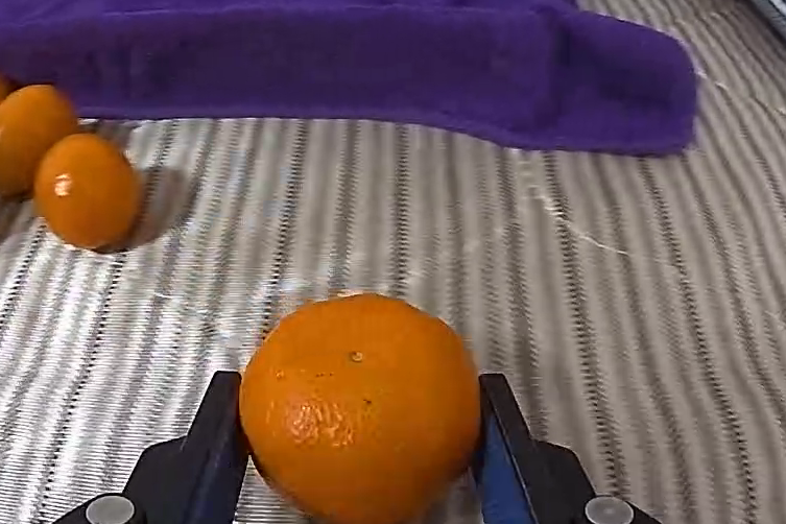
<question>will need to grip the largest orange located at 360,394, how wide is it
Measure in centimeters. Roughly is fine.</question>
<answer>About 4cm</answer>
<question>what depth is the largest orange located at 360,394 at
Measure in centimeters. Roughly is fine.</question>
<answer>About 10cm</answer>
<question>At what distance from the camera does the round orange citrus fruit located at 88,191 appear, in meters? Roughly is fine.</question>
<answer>About 0.17m</answer>
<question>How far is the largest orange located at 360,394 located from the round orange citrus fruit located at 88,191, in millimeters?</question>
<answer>About 106mm</answer>
